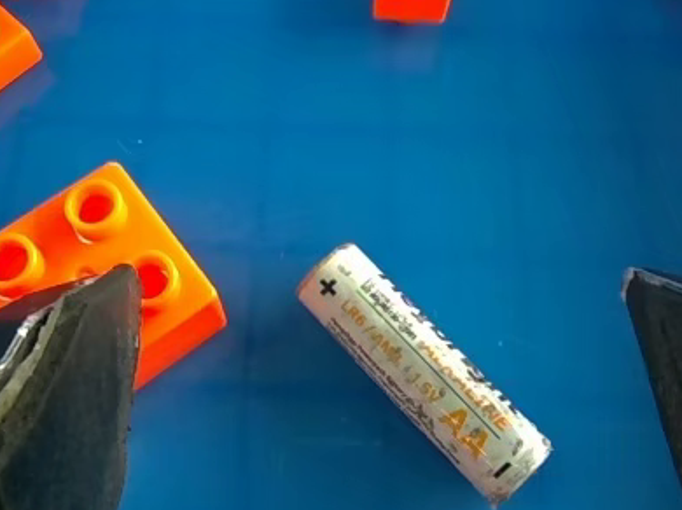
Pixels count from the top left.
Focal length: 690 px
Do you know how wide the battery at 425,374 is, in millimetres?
Approximately 14 mm

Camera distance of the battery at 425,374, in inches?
Approximately 4.5 in

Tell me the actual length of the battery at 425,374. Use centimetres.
Approximately 4.9 cm

